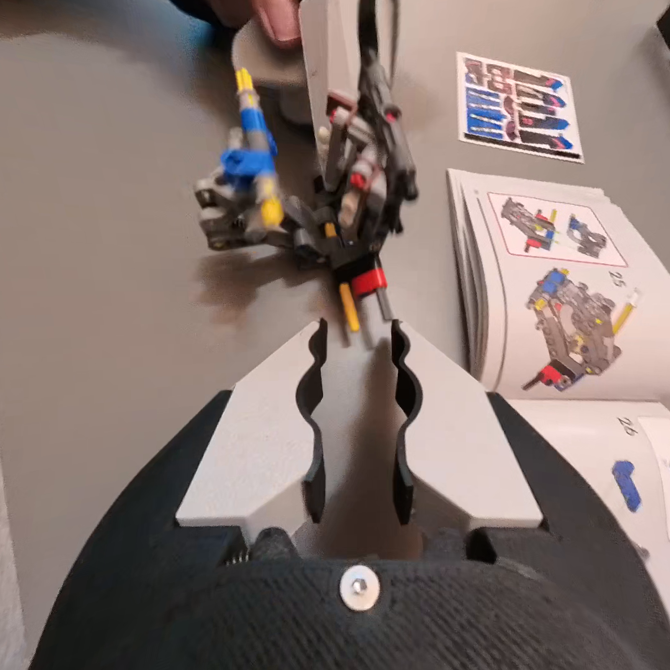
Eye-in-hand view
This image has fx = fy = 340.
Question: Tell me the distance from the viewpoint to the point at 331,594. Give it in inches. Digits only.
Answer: 1.9

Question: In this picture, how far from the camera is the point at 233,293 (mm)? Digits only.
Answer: 163

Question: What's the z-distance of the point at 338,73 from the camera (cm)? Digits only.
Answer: 13.9

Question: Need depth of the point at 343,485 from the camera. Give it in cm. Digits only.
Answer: 13.8

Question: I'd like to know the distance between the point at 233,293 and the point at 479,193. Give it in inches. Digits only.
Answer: 5.8

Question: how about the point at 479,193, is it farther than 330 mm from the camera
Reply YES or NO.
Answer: NO

